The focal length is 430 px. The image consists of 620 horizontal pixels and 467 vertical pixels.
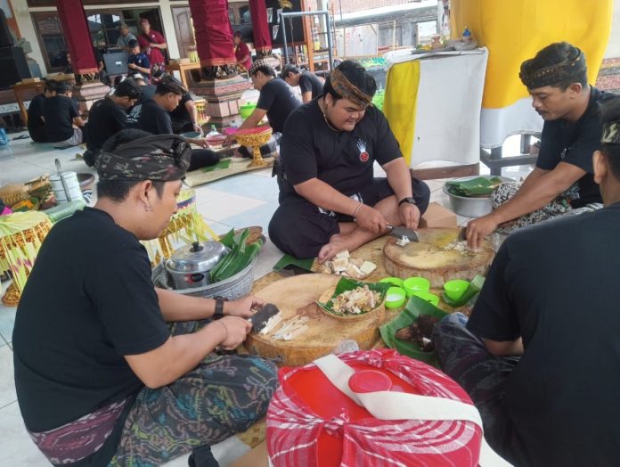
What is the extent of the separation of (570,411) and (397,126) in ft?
10.1

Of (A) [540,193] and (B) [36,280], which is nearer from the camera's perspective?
(B) [36,280]

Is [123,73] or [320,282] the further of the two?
[123,73]

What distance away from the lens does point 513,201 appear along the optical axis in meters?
2.29

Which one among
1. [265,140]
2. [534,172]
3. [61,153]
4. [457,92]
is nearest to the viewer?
[534,172]

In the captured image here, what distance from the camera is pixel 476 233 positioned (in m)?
2.21

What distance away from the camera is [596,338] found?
3.01 ft

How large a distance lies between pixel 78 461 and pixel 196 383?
415 millimetres

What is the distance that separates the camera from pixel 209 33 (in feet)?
22.8

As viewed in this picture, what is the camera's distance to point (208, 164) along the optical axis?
552 cm

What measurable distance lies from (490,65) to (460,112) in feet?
1.37

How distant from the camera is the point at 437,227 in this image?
99.5 inches

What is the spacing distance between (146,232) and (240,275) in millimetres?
735

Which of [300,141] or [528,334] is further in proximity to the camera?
[300,141]

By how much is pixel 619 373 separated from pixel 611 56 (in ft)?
11.9

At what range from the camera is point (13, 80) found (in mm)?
8992

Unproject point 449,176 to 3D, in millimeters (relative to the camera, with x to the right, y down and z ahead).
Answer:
(1266, -522, 3936)

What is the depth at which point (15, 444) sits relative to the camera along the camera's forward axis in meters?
1.74

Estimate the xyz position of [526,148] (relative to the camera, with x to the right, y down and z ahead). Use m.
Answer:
(2.35, -0.92, 4.69)

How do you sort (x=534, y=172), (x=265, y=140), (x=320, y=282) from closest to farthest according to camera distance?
1. (x=320, y=282)
2. (x=534, y=172)
3. (x=265, y=140)

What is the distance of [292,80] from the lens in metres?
5.33

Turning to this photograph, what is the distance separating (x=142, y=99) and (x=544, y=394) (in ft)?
15.9

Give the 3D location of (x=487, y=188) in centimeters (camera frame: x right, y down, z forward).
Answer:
(135, -34, 328)
